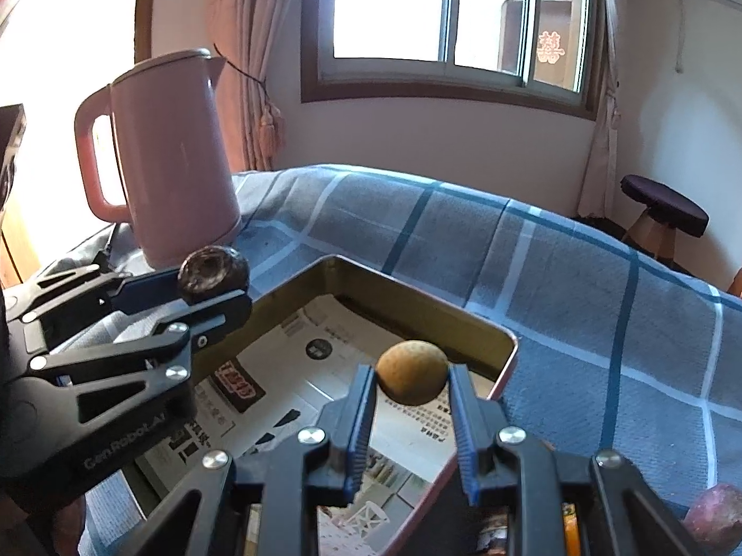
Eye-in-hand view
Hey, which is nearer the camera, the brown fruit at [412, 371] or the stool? The brown fruit
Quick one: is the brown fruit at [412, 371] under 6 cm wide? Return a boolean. True
